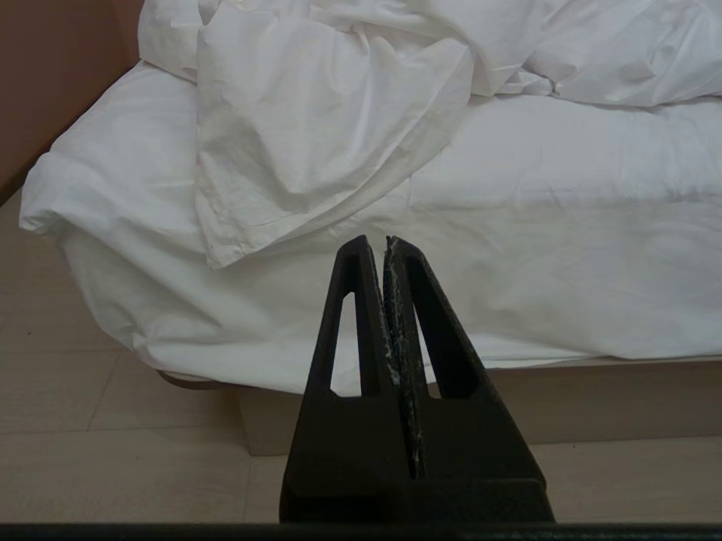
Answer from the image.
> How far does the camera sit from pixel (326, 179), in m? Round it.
0.45
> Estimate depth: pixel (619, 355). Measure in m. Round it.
0.59
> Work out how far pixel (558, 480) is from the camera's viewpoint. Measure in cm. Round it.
83
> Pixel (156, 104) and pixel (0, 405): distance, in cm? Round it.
73
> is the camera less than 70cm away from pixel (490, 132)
yes
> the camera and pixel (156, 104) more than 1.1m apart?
no
